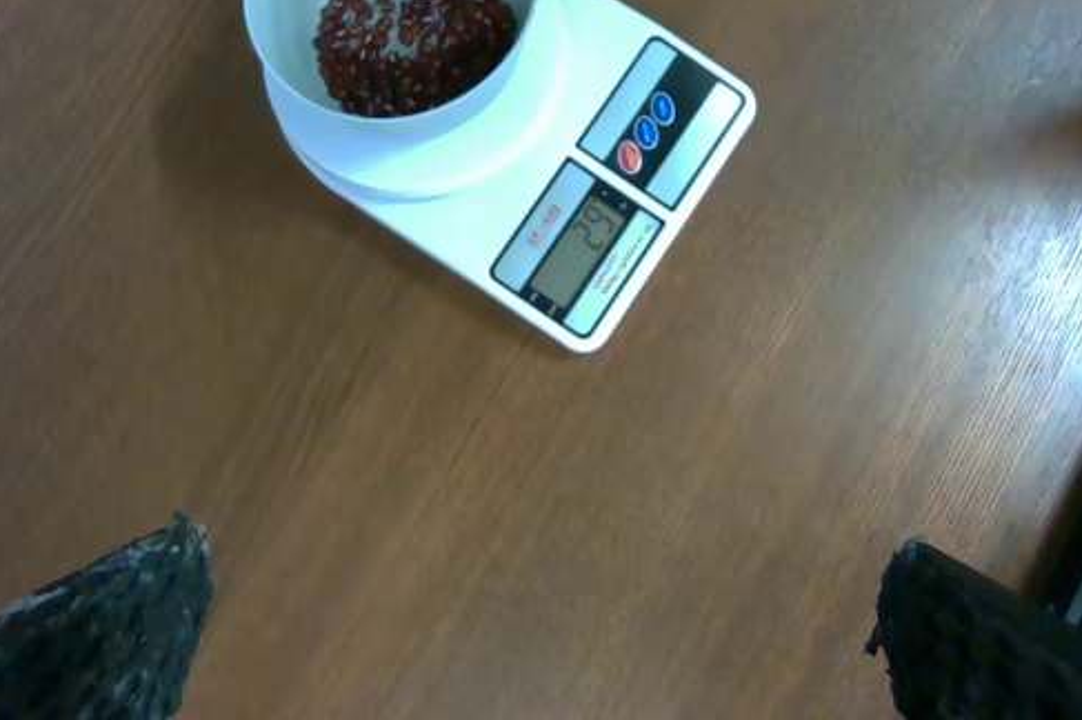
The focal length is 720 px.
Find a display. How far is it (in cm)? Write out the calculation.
Pixel: (596, 223)
Opposite edges: (548, 296), (610, 206)
Size in pixels = √((610 - 548)² + (296 - 206)²) = 109 px
Actual size ≈ 5.1 cm
Distance = focal length · actual size / size in pixels = 720 · 5.1 / 109 = 33.7 cm
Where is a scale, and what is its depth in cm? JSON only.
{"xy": [543, 196], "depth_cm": 33.6}
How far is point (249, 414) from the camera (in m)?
0.349
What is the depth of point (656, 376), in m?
0.342
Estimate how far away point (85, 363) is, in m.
0.357
